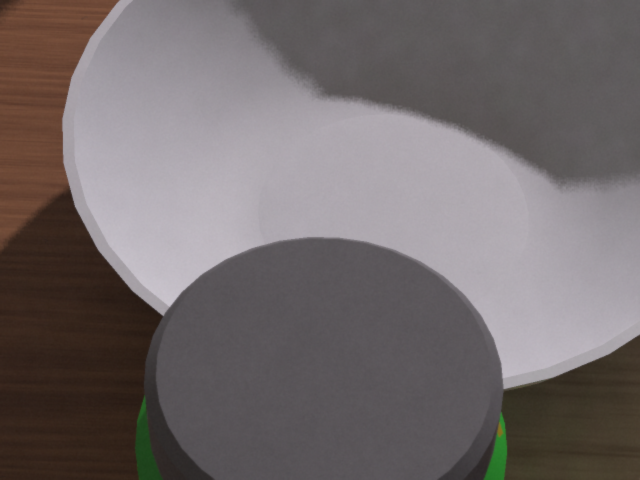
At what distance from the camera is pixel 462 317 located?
0.903 feet

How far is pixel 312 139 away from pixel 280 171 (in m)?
0.02

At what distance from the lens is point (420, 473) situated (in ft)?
0.84

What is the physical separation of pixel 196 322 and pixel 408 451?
42 millimetres

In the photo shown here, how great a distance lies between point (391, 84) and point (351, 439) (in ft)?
0.87

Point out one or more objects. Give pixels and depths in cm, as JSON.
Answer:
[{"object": "bowl", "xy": [377, 150], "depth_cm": 49.7}]

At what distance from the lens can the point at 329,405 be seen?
26.4 centimetres

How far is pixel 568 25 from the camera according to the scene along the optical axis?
50.2cm

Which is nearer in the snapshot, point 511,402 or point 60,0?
point 511,402

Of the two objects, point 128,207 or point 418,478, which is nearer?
point 418,478

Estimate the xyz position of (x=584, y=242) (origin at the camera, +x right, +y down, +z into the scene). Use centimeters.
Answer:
(7.4, 0.1, 47.1)

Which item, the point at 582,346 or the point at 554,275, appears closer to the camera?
the point at 582,346

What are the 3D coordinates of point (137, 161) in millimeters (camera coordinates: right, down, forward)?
(-51, -22, 469)

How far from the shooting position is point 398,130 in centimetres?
50.3

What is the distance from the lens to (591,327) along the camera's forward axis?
17.13 inches

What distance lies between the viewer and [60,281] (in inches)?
18.50

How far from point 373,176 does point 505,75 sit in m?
0.05

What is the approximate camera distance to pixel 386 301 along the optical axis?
0.28 metres
